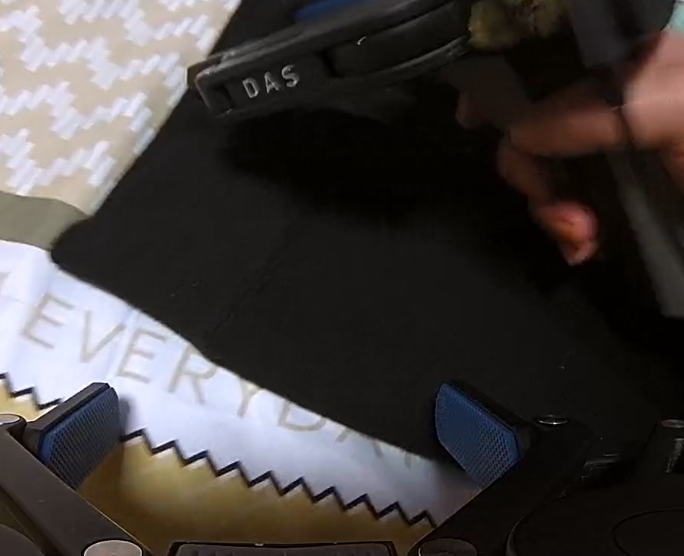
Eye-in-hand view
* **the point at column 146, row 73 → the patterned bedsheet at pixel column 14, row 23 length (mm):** 81
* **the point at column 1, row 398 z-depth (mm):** 147
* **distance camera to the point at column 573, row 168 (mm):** 169
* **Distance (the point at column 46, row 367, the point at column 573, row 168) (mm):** 176
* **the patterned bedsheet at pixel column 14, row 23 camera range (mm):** 228
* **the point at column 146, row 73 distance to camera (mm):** 237
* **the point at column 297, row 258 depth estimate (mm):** 192
